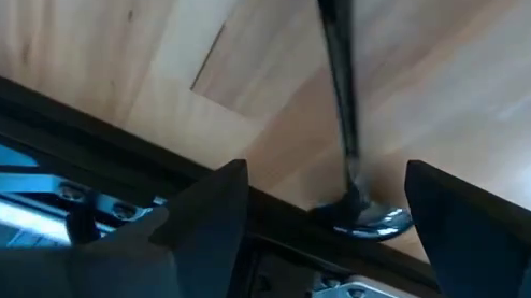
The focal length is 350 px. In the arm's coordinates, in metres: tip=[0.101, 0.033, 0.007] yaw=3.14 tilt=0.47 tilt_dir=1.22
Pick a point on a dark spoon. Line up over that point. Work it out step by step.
Dark spoon: pixel (338, 85)
Going straight down, the gripper lands at: (338, 117)
Offset right in the picture: about -0.001 m
Offset up in the picture: about 0.015 m
Picture right, in the arm's axes = (cos(yaw), sin(yaw)) = (cos(3.14), sin(3.14)) = (-1.000, 0.002)
Picture up, in the arm's axes = (-sin(yaw), cos(yaw)) = (-0.002, -1.000)
Move = offset right * picture right + offset up * picture up = -0.001 * (-1.000, 0.002) + 0.015 * (-0.002, -1.000) = (0.001, -0.015) m
Goal = tip + move = (0.101, 0.033) + (0.001, -0.015) = (0.102, 0.018) m
Distance to move = sqrt(0.001^2 + (-0.015)^2) = 0.015 m
Lined up already (within 0.02 m)? 0.015 < 0.02, so yes
